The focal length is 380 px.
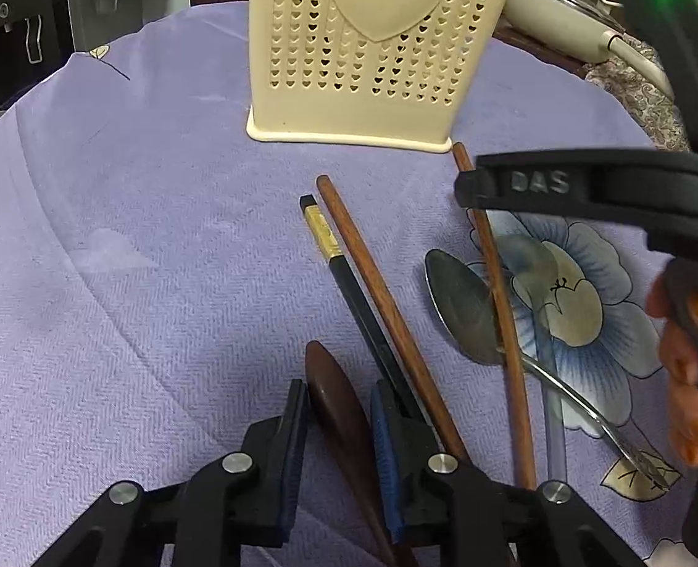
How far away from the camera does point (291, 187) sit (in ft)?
0.632

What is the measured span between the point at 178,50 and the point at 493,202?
13.43 inches

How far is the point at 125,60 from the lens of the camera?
0.912 ft

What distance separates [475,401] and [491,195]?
0.253ft

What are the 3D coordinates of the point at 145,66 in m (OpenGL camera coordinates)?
(-0.183, 0.200, -0.270)

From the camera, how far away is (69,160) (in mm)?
186

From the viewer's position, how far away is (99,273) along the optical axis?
144 mm

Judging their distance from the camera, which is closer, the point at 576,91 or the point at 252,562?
the point at 252,562

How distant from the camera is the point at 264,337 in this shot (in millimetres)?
140

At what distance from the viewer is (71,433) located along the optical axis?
0.103 metres

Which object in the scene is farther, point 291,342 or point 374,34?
point 374,34

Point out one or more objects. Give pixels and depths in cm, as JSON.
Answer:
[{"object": "dark wooden handle", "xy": [338, 413], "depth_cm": 11.7}, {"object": "purple floral tablecloth", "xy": [103, 277], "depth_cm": 14.3}]

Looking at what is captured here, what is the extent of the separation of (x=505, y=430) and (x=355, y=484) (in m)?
0.063

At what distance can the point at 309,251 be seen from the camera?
16.8 centimetres

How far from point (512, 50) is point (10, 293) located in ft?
2.008

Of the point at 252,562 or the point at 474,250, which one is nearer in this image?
the point at 252,562

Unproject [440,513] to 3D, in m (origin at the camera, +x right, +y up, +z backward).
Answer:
(0.019, -0.046, -0.065)

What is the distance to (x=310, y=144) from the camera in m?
0.218
